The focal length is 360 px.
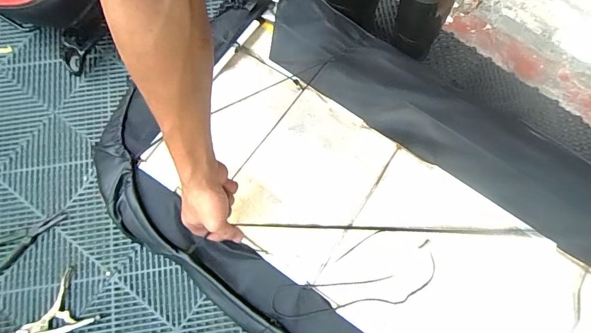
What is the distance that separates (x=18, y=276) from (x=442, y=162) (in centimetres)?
94.2

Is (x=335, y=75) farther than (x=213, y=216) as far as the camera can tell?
Yes

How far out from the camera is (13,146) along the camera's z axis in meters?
0.916

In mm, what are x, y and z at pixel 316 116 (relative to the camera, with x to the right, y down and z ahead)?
(42, -97, 677)

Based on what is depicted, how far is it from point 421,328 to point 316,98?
43.6 centimetres

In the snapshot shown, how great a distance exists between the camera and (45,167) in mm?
913

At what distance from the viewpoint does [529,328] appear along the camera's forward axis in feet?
1.836

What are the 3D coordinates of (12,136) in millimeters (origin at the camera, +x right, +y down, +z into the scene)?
(-672, -74, 917)

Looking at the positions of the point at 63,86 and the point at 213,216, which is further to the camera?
the point at 63,86

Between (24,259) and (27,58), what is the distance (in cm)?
49.4

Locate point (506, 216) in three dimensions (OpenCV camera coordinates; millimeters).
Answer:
(378, 88, 611)

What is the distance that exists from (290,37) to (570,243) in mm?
636

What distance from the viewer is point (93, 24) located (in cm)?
82.6

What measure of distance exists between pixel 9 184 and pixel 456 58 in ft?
3.745

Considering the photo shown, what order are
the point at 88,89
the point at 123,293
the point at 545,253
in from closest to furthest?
the point at 545,253 < the point at 123,293 < the point at 88,89

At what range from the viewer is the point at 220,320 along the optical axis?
32.74 inches

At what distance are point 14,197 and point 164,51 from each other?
2.606ft

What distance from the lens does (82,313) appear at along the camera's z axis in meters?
0.838

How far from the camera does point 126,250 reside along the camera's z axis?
0.872 m

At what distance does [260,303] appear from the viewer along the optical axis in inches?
22.98

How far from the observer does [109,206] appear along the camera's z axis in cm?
61.9

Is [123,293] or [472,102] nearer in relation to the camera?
[472,102]

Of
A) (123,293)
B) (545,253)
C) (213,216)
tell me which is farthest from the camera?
(123,293)
